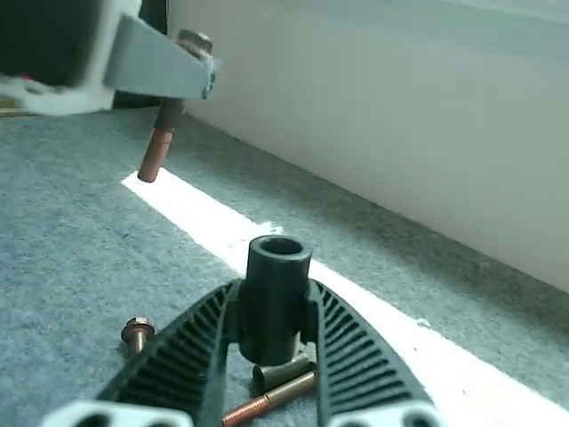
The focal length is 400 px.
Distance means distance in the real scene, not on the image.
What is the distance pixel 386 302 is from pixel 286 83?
36.0cm

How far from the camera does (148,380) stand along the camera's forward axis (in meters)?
0.083

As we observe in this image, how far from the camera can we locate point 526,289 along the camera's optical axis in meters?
0.414

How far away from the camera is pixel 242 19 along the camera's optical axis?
0.597m

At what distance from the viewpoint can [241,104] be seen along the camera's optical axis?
64.6 cm

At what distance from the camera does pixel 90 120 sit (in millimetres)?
624

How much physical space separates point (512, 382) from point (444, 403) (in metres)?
0.067

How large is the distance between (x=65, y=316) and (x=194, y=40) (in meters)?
0.214

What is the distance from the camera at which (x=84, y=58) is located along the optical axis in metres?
0.116

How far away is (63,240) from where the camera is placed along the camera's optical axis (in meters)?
0.353

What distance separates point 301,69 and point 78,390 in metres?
0.461

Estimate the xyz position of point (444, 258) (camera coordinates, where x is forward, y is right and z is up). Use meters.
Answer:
(0.439, 0.164, -0.048)

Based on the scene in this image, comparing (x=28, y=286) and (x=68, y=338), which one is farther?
(x=28, y=286)

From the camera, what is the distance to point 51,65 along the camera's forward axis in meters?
0.111

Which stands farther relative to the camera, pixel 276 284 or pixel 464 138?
pixel 464 138

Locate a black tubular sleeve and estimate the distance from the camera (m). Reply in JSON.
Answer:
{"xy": [277, 276], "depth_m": 0.115}

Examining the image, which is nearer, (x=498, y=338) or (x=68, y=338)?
(x=68, y=338)

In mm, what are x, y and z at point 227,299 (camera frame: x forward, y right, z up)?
(115, -19, -24)
